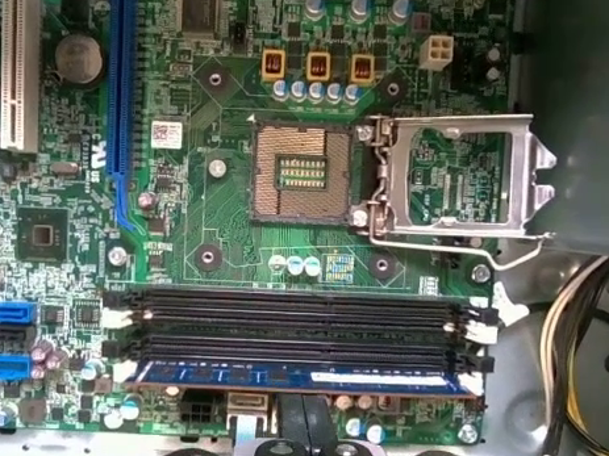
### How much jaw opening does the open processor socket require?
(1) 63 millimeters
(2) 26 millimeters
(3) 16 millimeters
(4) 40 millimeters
(4) 40 millimeters

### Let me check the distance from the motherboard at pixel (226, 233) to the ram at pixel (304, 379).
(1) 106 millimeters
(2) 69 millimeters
(2) 69 millimeters

